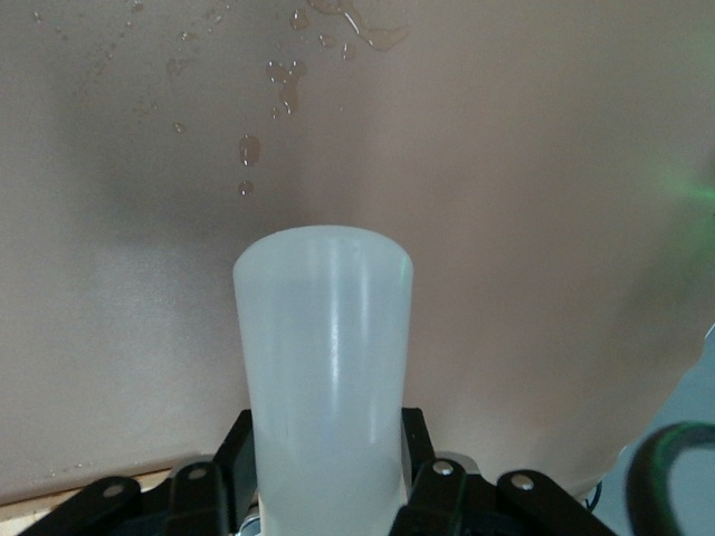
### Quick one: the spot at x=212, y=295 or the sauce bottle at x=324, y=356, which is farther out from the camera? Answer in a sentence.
That would be the spot at x=212, y=295.

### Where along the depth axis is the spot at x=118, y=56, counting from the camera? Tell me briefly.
About 222 mm.

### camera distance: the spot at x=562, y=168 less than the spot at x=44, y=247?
no

